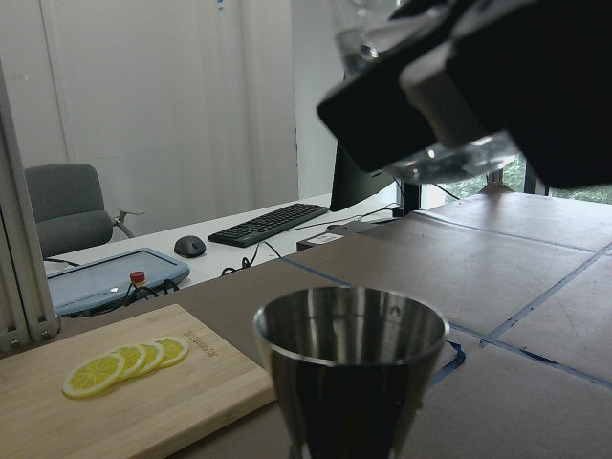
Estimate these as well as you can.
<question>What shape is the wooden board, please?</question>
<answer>Flat and rectangular</answer>
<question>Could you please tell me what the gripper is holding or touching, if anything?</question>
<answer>The gripper appears to be holding a clear, transparent object.</answer>
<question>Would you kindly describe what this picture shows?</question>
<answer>A dark gripper with a clear object is above a covered work table with a shiny metal cup and a wooden board of lemon slices, with a keyboard, a mouse and an office chair in the background.</answer>
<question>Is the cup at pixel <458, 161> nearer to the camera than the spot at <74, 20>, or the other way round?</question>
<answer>the cup at pixel <458, 161></answer>
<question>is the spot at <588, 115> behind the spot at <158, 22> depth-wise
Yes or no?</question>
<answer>no</answer>
